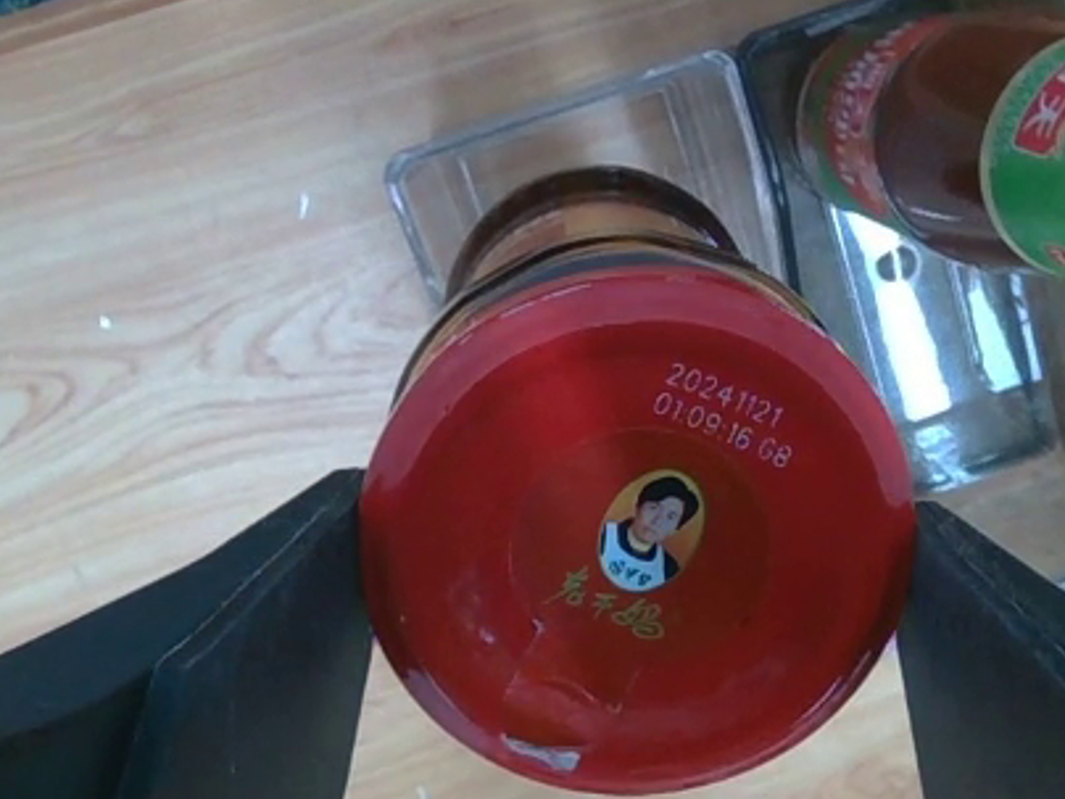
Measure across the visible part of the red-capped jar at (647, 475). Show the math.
Physical size ~ 6.4 cm
Edge pixels: (421, 703), (808, 315)
Apparent size = sqrt((808 - 421)**2 + (703 - 315)**2) = 548 px
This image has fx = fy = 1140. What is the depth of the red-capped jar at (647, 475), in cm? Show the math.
Distance from the camera = focal length * physical size / apparent size = 1140 * 6.4 / 548 = 13.3 cm
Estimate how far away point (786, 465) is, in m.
0.129
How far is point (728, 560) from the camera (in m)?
0.132
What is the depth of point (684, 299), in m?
0.125
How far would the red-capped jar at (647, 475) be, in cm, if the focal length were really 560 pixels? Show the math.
Distance from the camera = focal length * physical size / apparent size = 560 * 6.4 / 548 = 6.5 cm
